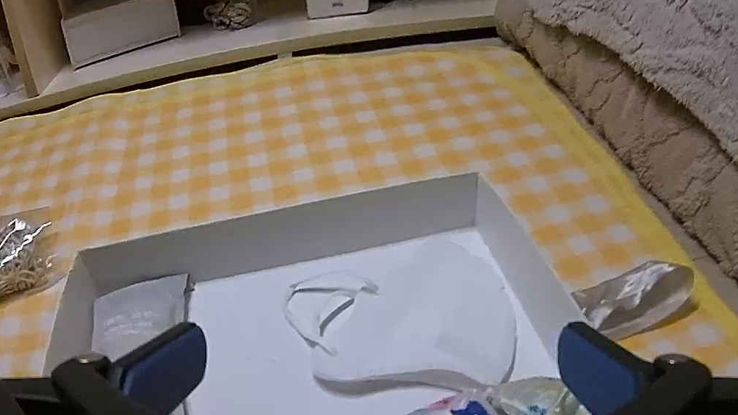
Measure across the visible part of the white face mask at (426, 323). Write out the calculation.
Physical span ≈ 13.9 cm
Opposite edges: (311, 360), (507, 298)
Span in the image = √((507 - 311)² + (360 - 298)²) = 206 px
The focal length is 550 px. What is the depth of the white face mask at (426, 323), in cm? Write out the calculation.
Distance = focal length × physical span / span in the image = 550 × 13.9 / 206 = 37.1 cm
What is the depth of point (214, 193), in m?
0.481
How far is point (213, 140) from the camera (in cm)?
54.8
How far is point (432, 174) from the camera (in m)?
0.490
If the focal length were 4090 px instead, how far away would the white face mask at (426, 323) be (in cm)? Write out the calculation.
Distance = focal length × physical span / span in the image = 4090 × 13.9 / 206 = 276.0 cm
